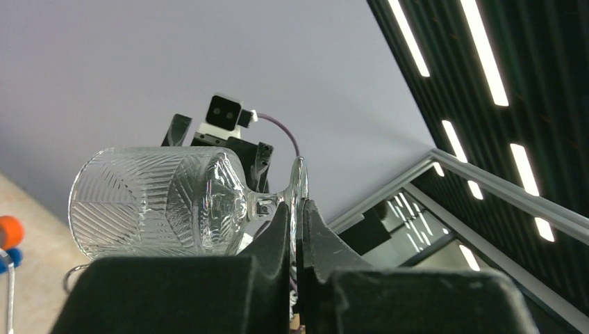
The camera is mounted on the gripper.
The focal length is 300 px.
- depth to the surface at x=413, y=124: 88 cm
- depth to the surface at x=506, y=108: 225 cm
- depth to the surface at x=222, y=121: 41 cm
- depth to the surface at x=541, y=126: 207 cm
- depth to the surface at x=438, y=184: 435 cm
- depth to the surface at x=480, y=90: 239 cm
